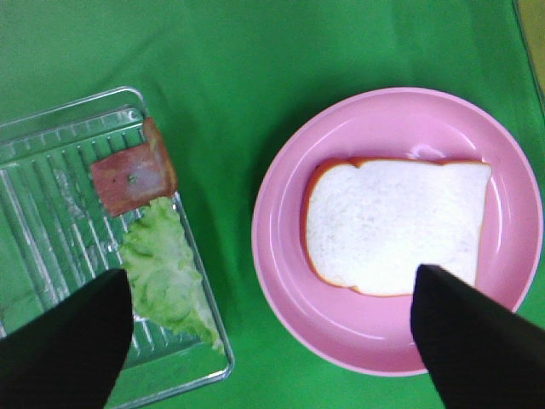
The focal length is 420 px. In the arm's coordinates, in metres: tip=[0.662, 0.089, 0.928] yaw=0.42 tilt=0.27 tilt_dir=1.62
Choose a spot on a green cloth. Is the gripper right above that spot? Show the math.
Green cloth: at (232, 74)
Where the gripper would land: (239, 198)
Gap right in the picture ≈ -0.007 m
Gap up in the picture ≈ 0.091 m
Picture right, in the arm's axes = (cos(yaw), sin(yaw)) = (cos(0.42), sin(0.42)) = (0.913, 0.408)
Picture up, in the arm's axes = (-sin(yaw), cos(yaw)) = (-0.408, 0.913)
Move = gap right × picture right + gap up × picture up = -0.007 × (0.913, 0.408) + 0.091 × (-0.408, 0.913) = (-0.044, 0.080) m
New position = tip + move = (0.662, 0.089) + (-0.044, 0.080) = (0.618, 0.169) m
Distance to move = √((-0.044)² + 0.080²) = 0.091 m
Lined up (within 0.02 m)? 0.091 ≥ 0.02, so no
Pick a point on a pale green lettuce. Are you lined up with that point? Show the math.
Pale green lettuce: at (165, 279)
Where the gripper would land: (239, 198)
Gap right in the picture ≈ -0.054 m
Gap up in the picture ≈ -0.059 m
Picture right, in the arm's axes = (cos(yaw), sin(yaw)) = (cos(0.42), sin(0.42)) = (0.913, 0.408)
Picture up, in the arm's axes = (-sin(yaw), cos(yaw)) = (-0.408, 0.913)
Move = gap right × picture right + gap up × picture up = -0.054 × (0.913, 0.408) + (-0.059) × (-0.408, 0.913) = (-0.025, -0.076) m
New position = tip + move = (0.662, 0.089) + (-0.025, -0.076) = (0.637, 0.013) m
Distance to move = √((-0.025)² + (-0.076)²) = 0.080 m
Lined up (within 0.02 m)? 0.080 ≥ 0.02, so no
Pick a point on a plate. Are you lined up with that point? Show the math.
Plate: at (358, 331)
Where the gripper would land: (239, 198)
Gap right in the picture ≈ 0.091 m
Gap up in the picture ≈ -0.100 m
Picture right, in the arm's axes = (cos(yaw), sin(yaw)) = (cos(0.42), sin(0.42)) = (0.913, 0.408)
Picture up, in the arm's axes = (-sin(yaw), cos(yaw)) = (-0.408, 0.913)
Move = gap right × picture right + gap up × picture up = 0.091 × (0.913, 0.408) + (-0.100) × (-0.408, 0.913) = (0.124, -0.054) m
New position = tip + move = (0.662, 0.089) + (0.124, -0.054) = (0.786, 0.035) m
Distance to move = √(0.124² + (-0.054)²) = 0.135 m
Lined up (within 0.02 m)? 0.135 ≥ 0.02, so no
